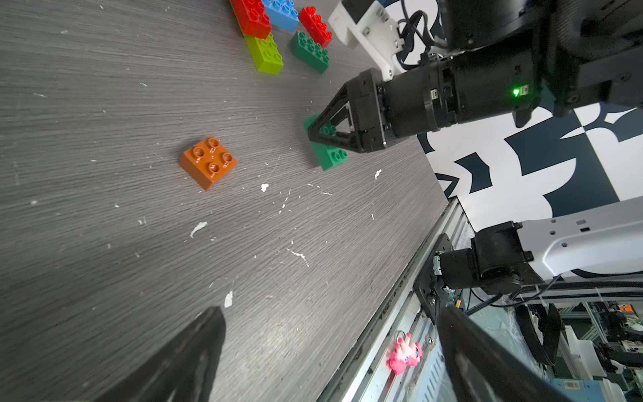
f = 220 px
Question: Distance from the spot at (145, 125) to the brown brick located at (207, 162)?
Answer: 2.2 inches

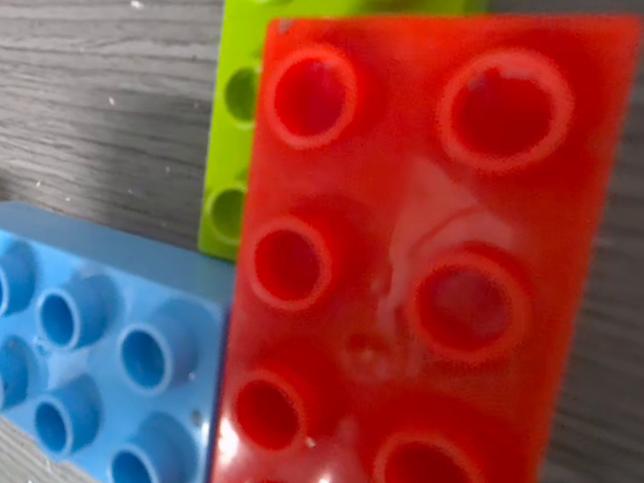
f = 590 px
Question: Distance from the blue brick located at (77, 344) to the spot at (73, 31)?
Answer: 3.0 inches

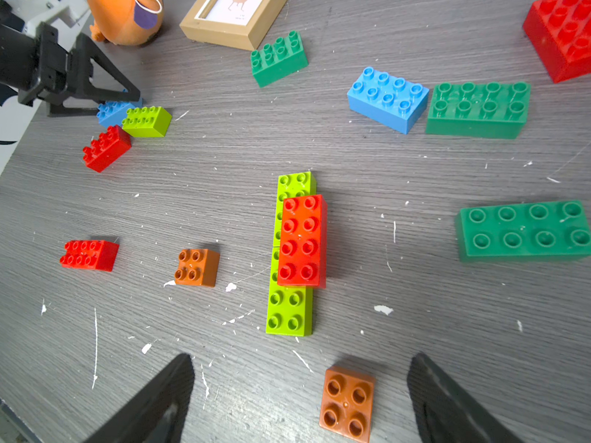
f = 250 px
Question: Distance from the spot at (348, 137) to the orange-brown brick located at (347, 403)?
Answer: 8.0 inches

